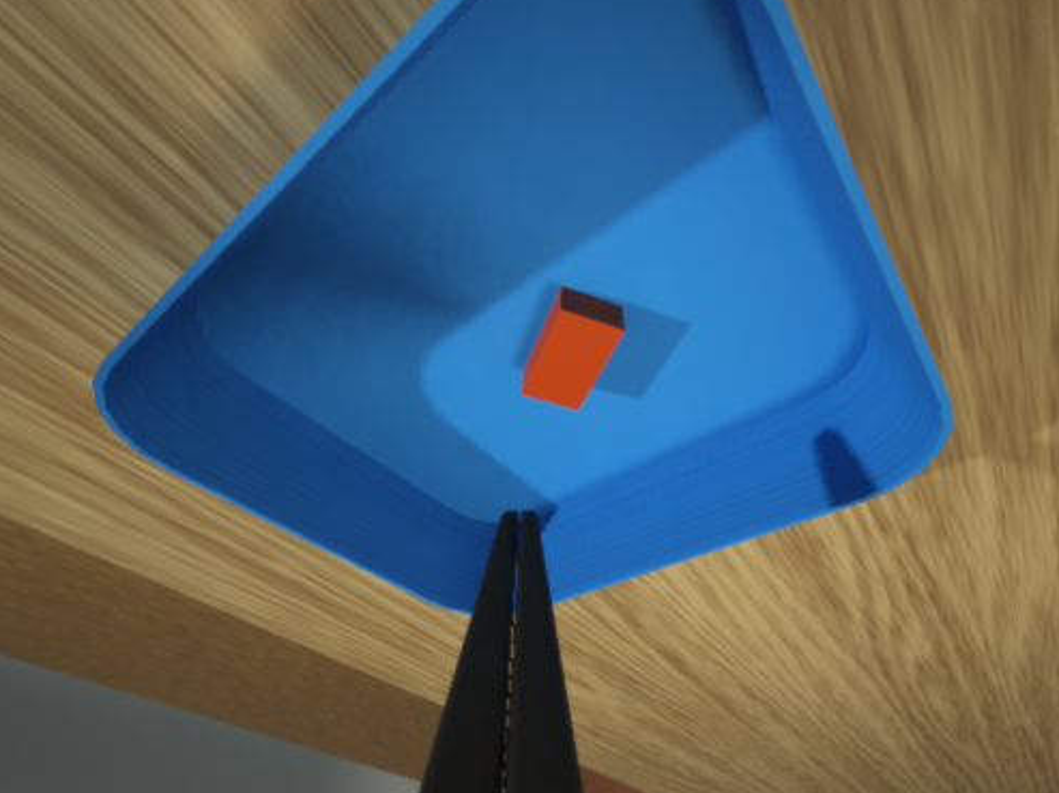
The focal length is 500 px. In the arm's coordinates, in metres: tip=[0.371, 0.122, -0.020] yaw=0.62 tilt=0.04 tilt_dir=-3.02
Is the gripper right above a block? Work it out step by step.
Block: at (572, 349)
Spot straight below the gripper: (538, 333)
Offset right in the image ≈ 0.012 m
Offset up in the image ≈ 0.005 m (measured in the arm's xy plane; from this camera angle, the point appears below the landing spot)
Image right, in the arm's axes = (cos(yaw), sin(yaw)) = (cos(0.62), sin(0.62)) = (0.814, 0.581)
Image up, in the arm's axes = (-sin(yaw), cos(yaw)) = (-0.581, 0.814)
Move = offset right × image right + offset up × image up = 0.012 × (0.814, 0.581) + 0.005 × (-0.581, 0.814) = (0.007, 0.011) m
Target = tip + move = (0.371, 0.122) + (0.007, 0.011) = (0.378, 0.133) m
Length of the move = √(0.007² + 0.011²) = 0.013 m
Lined up (within 0.02 m)? 0.013 < 0.02, so yes
